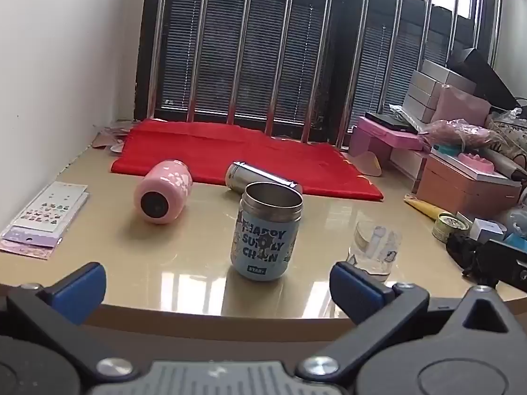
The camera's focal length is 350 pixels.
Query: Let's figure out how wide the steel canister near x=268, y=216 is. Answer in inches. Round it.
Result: About 3 in
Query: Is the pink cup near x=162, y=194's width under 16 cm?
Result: Yes
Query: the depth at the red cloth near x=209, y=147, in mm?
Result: About 878 mm
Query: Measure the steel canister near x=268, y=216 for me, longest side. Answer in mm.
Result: About 133 mm
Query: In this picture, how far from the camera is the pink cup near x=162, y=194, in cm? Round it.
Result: About 54 cm
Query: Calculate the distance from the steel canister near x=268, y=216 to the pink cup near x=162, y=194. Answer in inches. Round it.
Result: About 8 in
